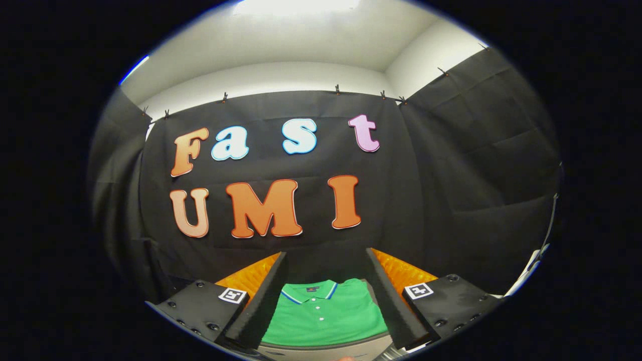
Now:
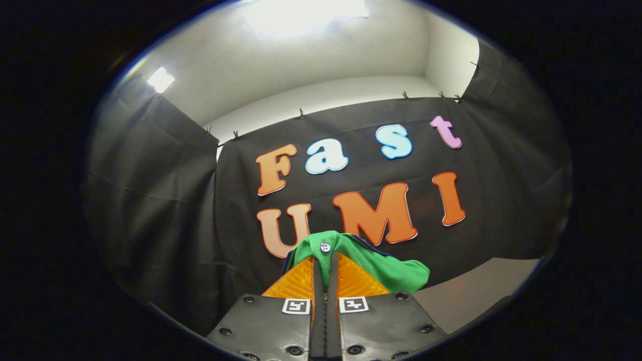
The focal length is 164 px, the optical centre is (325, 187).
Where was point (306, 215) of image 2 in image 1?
[204, 199]
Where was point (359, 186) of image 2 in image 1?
[253, 177]
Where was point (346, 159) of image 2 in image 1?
[247, 149]
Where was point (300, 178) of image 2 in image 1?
[205, 163]
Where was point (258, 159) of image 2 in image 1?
[176, 140]
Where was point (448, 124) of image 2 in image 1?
[371, 125]
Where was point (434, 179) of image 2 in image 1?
[330, 181]
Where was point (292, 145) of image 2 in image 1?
[206, 129]
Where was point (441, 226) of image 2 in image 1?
[330, 228]
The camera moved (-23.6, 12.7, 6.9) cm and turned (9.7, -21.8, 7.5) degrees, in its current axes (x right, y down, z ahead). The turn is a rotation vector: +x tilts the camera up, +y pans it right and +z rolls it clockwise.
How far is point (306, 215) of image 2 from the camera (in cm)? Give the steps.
Same point in image 1: (204, 199)
Lens distortion: too large to triangulate
Depth ≈ 83.5 cm
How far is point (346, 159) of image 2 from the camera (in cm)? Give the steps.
Same point in image 1: (247, 149)
Lens distortion: too large to triangulate
Depth ≈ 92.1 cm
